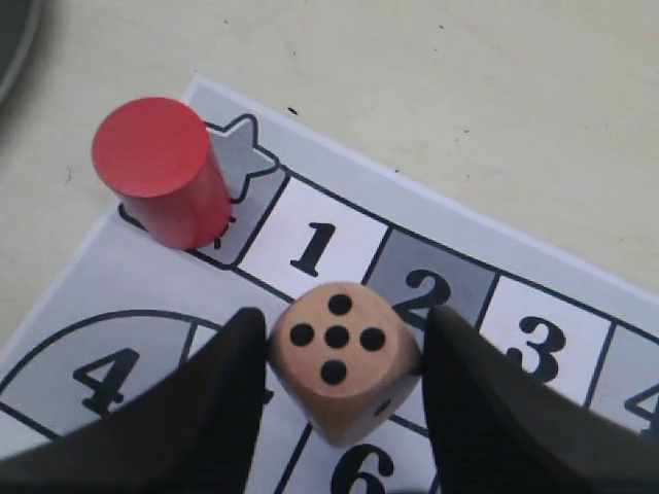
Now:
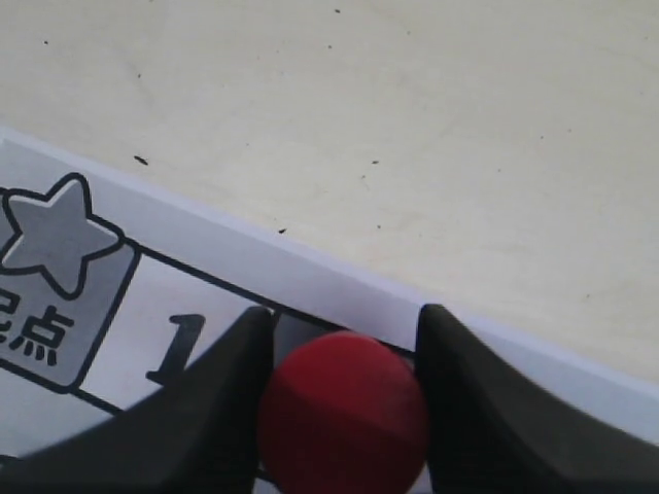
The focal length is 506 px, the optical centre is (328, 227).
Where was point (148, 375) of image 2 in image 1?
[292, 262]
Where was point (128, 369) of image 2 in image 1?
[276, 256]
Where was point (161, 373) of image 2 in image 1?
[301, 262]
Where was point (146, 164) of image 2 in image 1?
[296, 114]
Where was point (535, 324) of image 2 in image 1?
[583, 255]
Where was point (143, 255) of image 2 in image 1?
[292, 178]
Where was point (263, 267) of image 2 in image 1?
[381, 195]
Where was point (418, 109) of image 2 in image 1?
[499, 98]
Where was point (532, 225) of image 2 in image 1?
[580, 186]
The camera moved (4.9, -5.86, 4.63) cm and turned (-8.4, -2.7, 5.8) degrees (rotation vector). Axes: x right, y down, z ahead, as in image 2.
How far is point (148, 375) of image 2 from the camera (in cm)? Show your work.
In image 1: (292, 262)
Lens distortion: small
Corrected for the turn = (292, 262) rotated by (8.4, 2.7, -5.8) degrees = (316, 190)
Disparity in y = 190 - 375 = -185 px
Pixels from centre = 190 - 227 = -37 px
Depth = (focal length * move down - pixels from centre * move ahead) / disparity = (506 * (-5.86) - (-37) * 4.63) / (-185) = (-2965.16 - (-171.31)) / (-185) = -2793.85 / (-185) = 15.1 cm
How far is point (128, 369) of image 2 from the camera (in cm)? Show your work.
In image 1: (276, 256)
Lens distortion: small
Corrected for the turn = (276, 256) rotated by (8.4, 2.7, -5.8) degrees = (299, 186)
Disparity in y = 186 - 369 = -183 px
Pixels from centre = 186 - 227 = -41 px
Depth = (focal length * move down - pixels from centre * move ahead) / disparity = (506 * (-5.86) - (-41) * 4.63) / (-183) = (-2965.16 - (-189.83)) / (-183) = -2775.33 / (-183) = 15.2 cm
